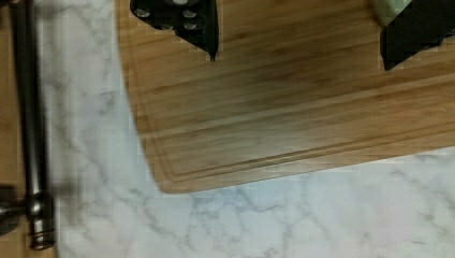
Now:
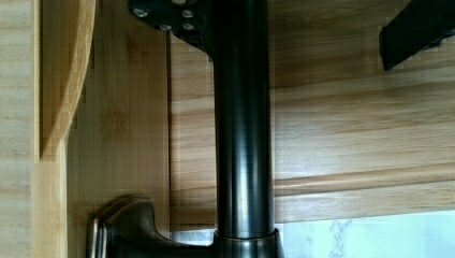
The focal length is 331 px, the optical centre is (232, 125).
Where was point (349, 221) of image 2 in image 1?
[308, 174]
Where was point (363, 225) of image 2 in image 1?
[315, 174]
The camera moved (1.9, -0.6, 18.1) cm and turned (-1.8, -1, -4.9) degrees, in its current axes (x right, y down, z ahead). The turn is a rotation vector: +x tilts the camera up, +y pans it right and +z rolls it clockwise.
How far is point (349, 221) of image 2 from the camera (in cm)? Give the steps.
In image 1: (308, 174)
Lens distortion: small
Corrected for the turn = (308, 174) rotated by (1.8, 1, 4.9) degrees = (310, 170)
Disparity in y = 170 - 221 = -51 px
Pixels from centre = 170 - 125 = 45 px
Depth = (focal length * move down - pixels from centre * move ahead) / disparity = (331 * (-0.6) - 45 * 18.1) / (-51) = (-198.6 - 814.5) / (-51) = -1013.1 / (-51) = 19.9 cm
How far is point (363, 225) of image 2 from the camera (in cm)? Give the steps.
In image 1: (315, 174)
Lens distortion: small
Corrected for the turn = (315, 174) rotated by (1.8, 1, 4.9) degrees = (317, 171)
Disparity in y = 171 - 225 = -54 px
Pixels from centre = 171 - 125 = 46 px
Depth = (focal length * move down - pixels from centre * move ahead) / disparity = (331 * (-0.6) - 46 * 18.1) / (-54) = (-198.6 - 832.6) / (-54) = -1031.2 / (-54) = 19.1 cm
